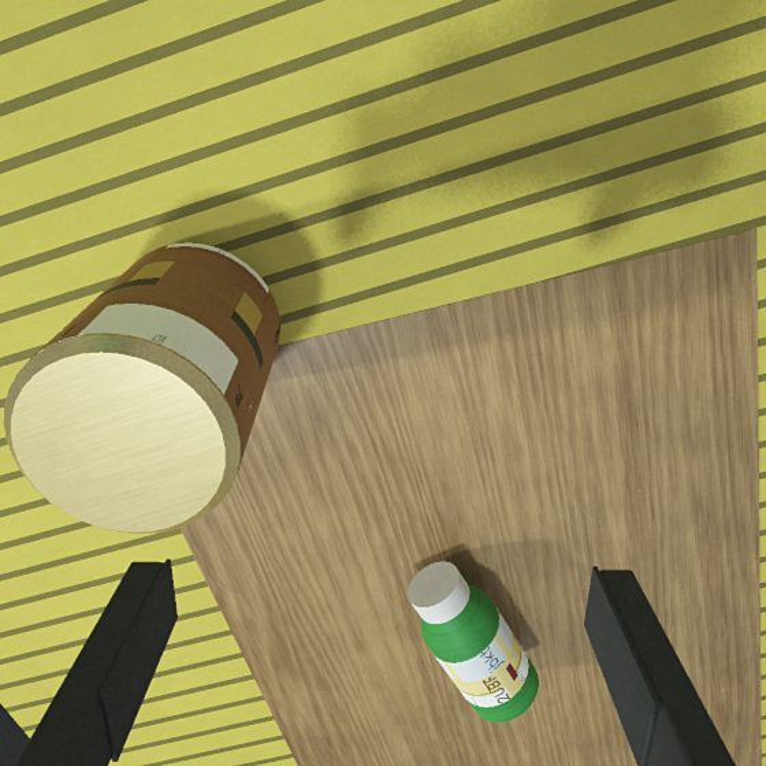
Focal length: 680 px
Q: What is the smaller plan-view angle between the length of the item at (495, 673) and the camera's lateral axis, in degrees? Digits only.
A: 61
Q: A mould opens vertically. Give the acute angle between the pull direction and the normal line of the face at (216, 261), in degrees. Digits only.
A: 90
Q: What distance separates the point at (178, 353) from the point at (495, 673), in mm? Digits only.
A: 255
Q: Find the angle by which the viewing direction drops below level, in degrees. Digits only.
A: 63
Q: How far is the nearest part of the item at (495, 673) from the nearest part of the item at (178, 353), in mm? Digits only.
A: 139
